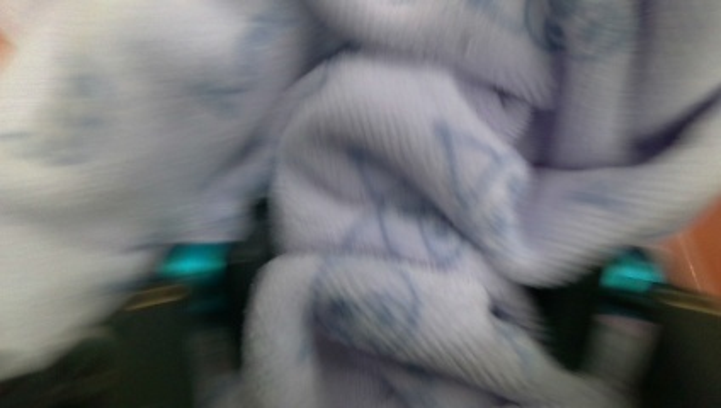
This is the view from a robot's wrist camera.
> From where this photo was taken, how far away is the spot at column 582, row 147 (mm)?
77 millimetres.
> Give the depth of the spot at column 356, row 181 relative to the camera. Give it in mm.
83 millimetres.
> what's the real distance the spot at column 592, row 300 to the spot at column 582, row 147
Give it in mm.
31 millimetres.
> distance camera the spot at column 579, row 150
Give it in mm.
78 millimetres.
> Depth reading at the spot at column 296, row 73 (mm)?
89 millimetres.
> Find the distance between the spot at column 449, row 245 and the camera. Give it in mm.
79 millimetres.
